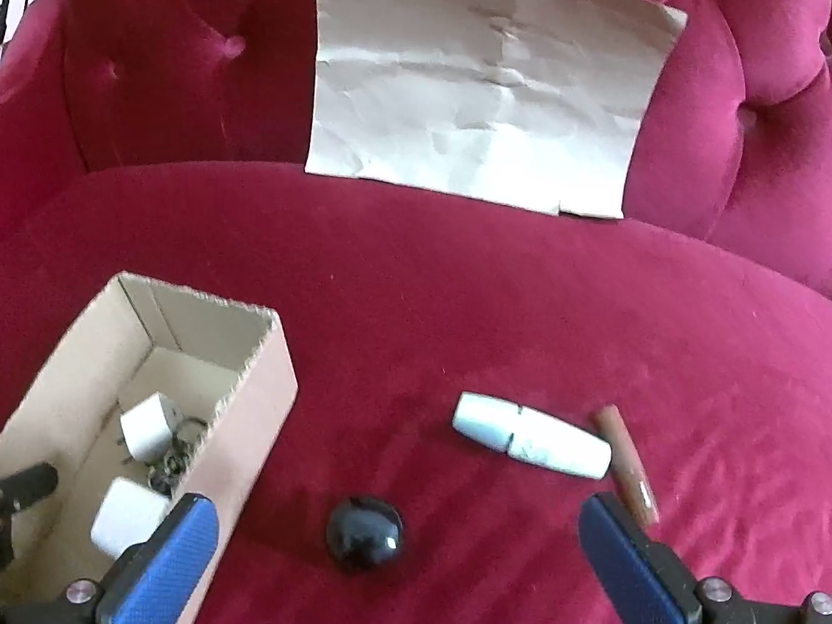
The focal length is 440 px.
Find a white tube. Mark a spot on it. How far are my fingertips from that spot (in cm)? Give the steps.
Where the fingertips would meet: at (405, 490), depth ≈ 12.9 cm
White tube: at (530, 436), depth ≈ 22.1 cm
Ahead = object depth - fingertip depth = 22.1 - 12.9 = 9.2 cm
Right of the fingertips ≈ 6.6 cm
Down from the fingertips ≈ -0.2 cm
Total distance = √(ahead² + right² + down²) = √(9.2² + 6.6² + (-0.2)²) = 11.3 cm
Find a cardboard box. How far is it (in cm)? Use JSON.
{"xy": [145, 336], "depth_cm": 25.6}
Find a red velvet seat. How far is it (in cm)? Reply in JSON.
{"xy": [137, 133], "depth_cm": 42.8}
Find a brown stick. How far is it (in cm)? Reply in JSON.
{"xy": [629, 472], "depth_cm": 21.7}
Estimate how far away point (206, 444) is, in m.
0.163
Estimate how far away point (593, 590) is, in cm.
19.5
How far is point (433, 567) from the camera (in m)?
0.205
